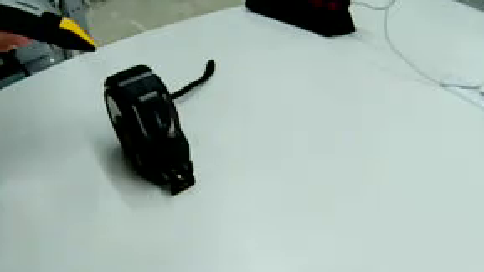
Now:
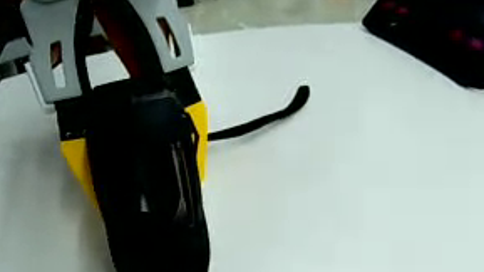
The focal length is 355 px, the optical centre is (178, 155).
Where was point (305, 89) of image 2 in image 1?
[212, 63]
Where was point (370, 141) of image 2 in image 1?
[262, 85]
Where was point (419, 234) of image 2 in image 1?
[301, 126]
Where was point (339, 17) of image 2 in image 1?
[225, 0]
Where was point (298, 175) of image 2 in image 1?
[222, 112]
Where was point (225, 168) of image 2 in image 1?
hidden
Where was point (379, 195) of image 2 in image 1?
[272, 112]
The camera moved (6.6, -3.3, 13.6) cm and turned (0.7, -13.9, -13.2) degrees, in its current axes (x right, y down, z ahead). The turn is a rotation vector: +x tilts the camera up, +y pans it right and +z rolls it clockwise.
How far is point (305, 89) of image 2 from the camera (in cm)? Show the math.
Match in image 1: (212, 63)
Lens distortion: too large to triangulate
Estimated depth ≈ 29.9 cm
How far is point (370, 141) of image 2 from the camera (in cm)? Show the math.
Match in image 1: (262, 85)
Lens distortion: too large to triangulate
Estimated depth ≈ 24.2 cm
